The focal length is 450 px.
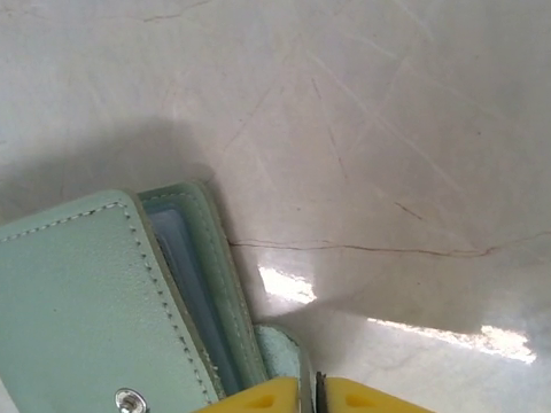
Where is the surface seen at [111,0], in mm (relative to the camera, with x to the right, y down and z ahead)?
(-36, -46, 105)

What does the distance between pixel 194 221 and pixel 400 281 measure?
50 millimetres

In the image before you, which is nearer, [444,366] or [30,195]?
[444,366]

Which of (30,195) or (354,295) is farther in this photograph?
(30,195)

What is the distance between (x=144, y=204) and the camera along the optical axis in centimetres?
10.9

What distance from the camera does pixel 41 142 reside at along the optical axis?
12.4 centimetres

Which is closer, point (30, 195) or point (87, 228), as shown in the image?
point (87, 228)

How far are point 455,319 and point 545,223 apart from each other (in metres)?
0.029

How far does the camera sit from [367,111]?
9.3 centimetres

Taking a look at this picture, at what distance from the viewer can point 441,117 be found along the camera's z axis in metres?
0.088

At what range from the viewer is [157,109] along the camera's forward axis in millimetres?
109

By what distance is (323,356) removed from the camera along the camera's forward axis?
114mm

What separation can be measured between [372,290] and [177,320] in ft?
0.149

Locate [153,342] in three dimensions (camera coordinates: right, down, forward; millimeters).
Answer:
(-28, 32, 106)

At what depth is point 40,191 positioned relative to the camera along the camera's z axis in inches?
5.09

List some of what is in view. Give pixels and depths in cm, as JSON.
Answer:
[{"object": "card holder", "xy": [69, 311], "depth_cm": 11.0}]

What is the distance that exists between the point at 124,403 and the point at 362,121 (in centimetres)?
9.2

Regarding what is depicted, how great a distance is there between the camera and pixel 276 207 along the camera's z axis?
0.349 feet
